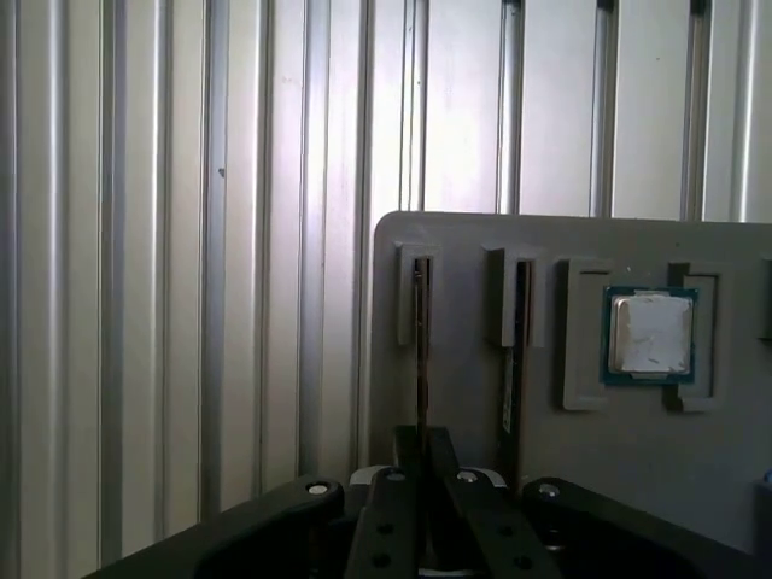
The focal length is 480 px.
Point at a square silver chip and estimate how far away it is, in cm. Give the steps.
Pixel: (649, 332)
Edges: (648, 376), (653, 292)
Apparent size = √((653 - 648)² + (376 - 292)²) = 84 px
Real size ≈ 3.1 cm
Distance = focal length × real size / apparent size = 480 × 3.1 / 84 = 17.7 cm
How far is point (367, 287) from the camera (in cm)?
19.1
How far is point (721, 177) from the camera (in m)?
0.20
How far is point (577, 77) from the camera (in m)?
0.19
